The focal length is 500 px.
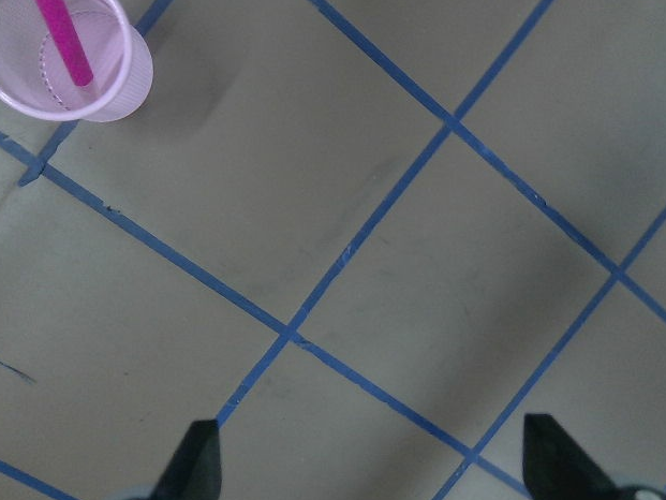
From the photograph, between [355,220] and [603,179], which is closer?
[355,220]

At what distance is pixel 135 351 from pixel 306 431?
0.175 metres

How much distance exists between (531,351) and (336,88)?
1.056 ft

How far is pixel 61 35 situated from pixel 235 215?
0.612ft

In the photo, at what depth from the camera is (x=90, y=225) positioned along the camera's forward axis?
40.4cm

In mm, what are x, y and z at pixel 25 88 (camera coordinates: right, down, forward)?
(-204, -107, 327)

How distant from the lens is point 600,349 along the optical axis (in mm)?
516

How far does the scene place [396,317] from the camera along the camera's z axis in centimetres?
46.8

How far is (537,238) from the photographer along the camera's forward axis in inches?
18.80

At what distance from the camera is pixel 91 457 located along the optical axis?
0.444 m

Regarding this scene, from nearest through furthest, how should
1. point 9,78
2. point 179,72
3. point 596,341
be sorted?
point 9,78 < point 179,72 < point 596,341

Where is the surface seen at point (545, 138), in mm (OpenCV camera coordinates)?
(197, -103, 458)

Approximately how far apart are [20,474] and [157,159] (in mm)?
303

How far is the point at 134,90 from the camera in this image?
0.349 m

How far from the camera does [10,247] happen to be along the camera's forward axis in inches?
15.62

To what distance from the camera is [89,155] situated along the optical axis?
1.290 ft

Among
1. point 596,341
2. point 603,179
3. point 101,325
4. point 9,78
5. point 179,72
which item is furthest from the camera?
point 596,341

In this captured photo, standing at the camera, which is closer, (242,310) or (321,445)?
(242,310)

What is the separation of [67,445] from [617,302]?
544 millimetres

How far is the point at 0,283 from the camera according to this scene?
40.1cm

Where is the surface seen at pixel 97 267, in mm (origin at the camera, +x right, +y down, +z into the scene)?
(-196, 15, 412)

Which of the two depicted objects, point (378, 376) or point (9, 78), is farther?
point (378, 376)

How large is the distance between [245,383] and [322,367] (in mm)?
72
